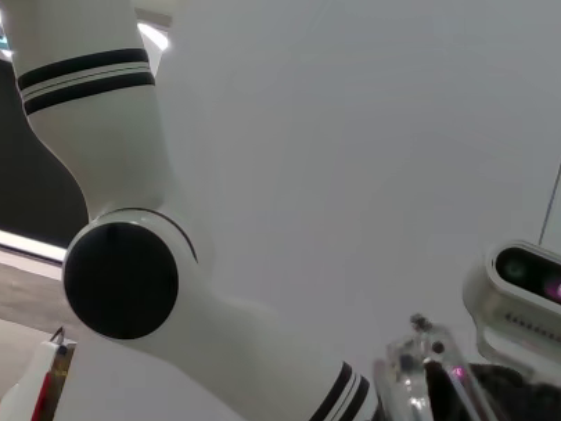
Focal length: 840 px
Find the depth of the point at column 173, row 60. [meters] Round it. approx. 0.83 meters
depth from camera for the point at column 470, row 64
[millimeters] approx. 802 millimeters
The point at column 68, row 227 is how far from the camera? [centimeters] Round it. approx. 368 centimeters
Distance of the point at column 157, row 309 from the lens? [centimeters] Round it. approx. 42 centimeters
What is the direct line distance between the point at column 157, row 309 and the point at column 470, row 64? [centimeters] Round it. approx. 49 centimeters
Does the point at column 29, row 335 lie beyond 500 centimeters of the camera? no
